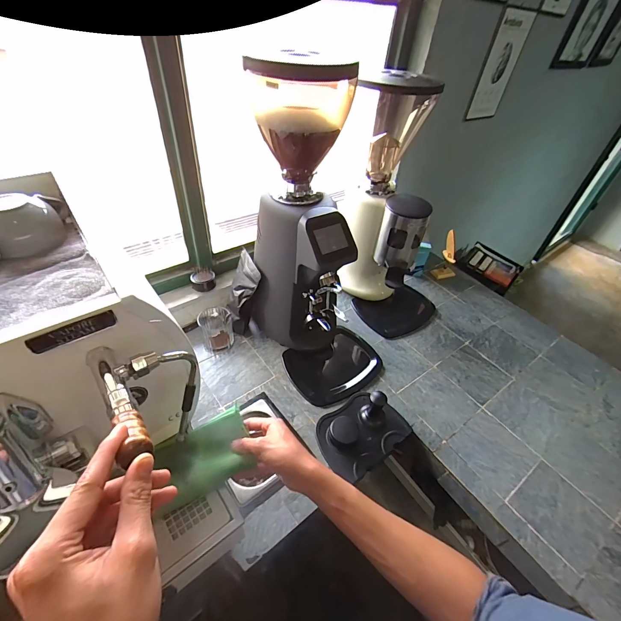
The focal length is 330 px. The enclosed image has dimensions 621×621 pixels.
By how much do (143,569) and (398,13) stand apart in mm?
1177

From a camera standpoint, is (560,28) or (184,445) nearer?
(184,445)

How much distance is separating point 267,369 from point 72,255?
50.9 cm

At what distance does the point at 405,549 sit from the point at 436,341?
0.624 metres

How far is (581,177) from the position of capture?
210.8cm

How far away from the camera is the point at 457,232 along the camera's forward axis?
2073 millimetres

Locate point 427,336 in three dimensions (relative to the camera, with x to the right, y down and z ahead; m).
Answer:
(0.336, 0.076, 0.946)

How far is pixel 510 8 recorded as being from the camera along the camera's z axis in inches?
36.67

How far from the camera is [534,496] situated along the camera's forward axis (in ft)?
2.157

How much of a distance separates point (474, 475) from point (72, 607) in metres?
0.718

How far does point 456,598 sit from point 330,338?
580 mm

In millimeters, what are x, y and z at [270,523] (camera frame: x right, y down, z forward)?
(-72, 388, 598)

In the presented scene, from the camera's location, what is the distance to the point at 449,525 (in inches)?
31.53

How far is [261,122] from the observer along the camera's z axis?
590 millimetres

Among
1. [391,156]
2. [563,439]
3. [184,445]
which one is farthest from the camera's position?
[391,156]

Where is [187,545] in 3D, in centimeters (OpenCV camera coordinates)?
(-16.7, 32.0, 44.8)

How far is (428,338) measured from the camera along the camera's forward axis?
0.942m

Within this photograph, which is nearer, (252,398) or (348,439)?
(348,439)

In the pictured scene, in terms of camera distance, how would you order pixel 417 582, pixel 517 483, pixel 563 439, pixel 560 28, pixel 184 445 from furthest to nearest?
pixel 560 28, pixel 563 439, pixel 517 483, pixel 184 445, pixel 417 582

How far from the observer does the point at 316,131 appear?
580 mm

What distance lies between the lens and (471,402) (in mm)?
812

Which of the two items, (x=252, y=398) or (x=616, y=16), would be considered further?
(x=616, y=16)

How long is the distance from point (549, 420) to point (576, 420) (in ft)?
0.227
